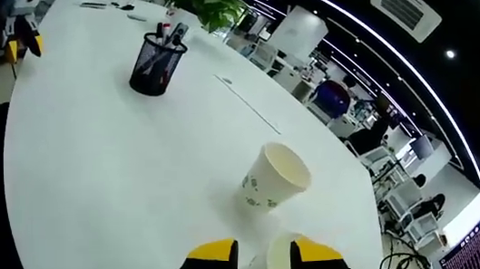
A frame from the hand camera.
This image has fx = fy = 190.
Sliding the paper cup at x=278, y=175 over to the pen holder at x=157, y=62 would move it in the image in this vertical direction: up.
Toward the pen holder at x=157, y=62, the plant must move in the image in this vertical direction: down.
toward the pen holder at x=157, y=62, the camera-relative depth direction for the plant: closer
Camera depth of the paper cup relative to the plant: closer.
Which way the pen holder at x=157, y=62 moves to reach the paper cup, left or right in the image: right.
